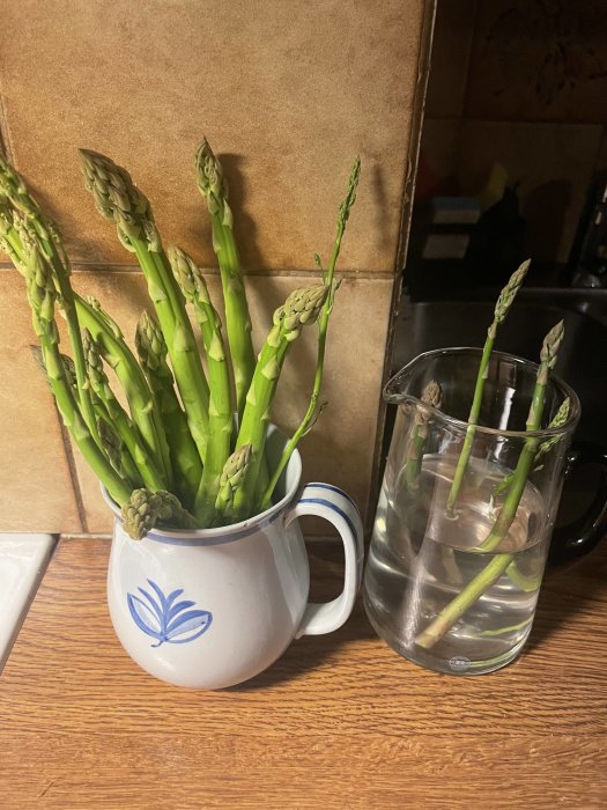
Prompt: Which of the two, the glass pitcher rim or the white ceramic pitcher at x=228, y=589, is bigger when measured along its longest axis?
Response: the white ceramic pitcher

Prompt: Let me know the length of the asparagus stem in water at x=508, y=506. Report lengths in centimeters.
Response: 21.2 cm

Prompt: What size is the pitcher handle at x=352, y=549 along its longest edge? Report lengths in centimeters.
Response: 8.7 cm

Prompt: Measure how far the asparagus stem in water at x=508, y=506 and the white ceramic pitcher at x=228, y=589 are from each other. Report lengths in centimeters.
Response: 17.3 cm

